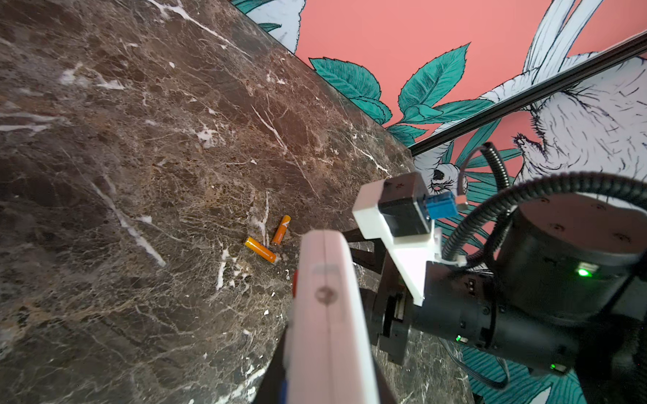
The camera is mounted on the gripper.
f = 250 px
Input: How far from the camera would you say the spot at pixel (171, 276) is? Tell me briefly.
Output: The depth is 22.1 cm.
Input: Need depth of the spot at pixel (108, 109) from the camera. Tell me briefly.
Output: Around 21.9 cm.
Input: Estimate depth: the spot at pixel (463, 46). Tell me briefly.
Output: Around 57.1 cm.
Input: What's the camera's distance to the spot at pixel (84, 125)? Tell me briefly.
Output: 20.3 cm from the camera.
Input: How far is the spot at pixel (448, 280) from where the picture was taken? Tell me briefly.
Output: I'd say 20.2 cm.
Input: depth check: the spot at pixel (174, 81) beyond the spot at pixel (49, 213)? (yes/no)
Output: Yes
